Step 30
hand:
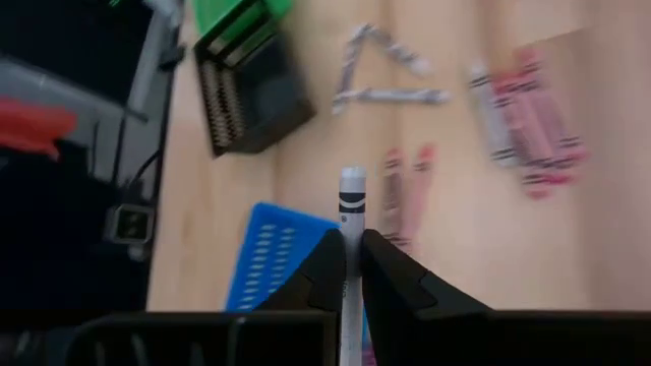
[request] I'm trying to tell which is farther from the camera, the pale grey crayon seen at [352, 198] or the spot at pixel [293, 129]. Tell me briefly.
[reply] Farther: the spot at pixel [293, 129]
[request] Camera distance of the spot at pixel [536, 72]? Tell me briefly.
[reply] Maybe 23.7cm.
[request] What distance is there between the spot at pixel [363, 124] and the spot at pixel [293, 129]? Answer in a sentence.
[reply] It's about 7.8cm.
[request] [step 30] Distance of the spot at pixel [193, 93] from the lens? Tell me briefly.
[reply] Around 45.6cm.
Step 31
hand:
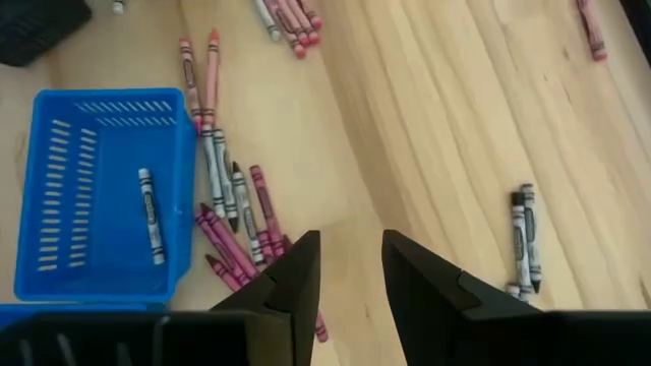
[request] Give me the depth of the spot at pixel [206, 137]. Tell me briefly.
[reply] Roughly 28.8cm.
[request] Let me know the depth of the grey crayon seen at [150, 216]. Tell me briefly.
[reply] Somewhere near 27.8cm.
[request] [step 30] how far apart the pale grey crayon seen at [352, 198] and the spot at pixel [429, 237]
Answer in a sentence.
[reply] The distance is about 16.9cm.
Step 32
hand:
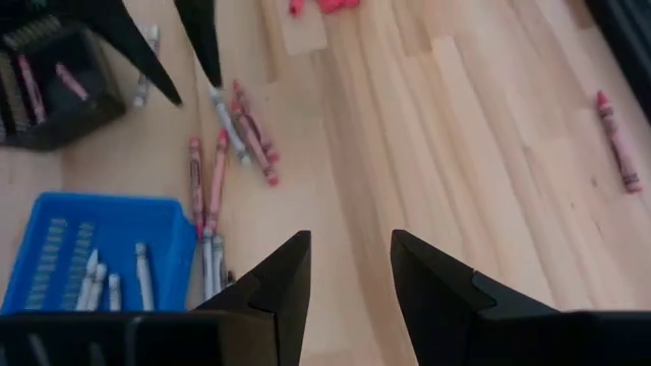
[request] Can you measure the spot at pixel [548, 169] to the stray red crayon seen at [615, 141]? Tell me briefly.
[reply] approx 6.1cm
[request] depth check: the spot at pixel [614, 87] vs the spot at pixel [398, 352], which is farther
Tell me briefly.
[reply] Farther: the spot at pixel [614, 87]
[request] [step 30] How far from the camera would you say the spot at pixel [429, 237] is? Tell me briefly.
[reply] Roughly 25.2cm.
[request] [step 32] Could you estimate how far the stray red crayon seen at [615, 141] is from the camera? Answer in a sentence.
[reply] That's 27.8cm.
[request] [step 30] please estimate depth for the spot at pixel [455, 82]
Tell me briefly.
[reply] Close to 26.8cm.
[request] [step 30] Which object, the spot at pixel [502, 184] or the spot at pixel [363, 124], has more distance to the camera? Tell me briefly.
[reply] Looks like the spot at pixel [363, 124].
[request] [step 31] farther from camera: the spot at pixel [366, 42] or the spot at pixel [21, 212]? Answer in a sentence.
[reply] My answer is the spot at pixel [366, 42].
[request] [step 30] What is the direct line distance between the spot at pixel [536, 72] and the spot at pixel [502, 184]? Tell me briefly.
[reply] About 8.5cm.
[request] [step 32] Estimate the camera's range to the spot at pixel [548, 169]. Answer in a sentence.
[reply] I'd estimate 28.0cm.
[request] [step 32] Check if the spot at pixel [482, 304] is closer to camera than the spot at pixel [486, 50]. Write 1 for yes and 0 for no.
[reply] 1
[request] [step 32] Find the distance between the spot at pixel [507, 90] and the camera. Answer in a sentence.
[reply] The depth is 30.2cm.
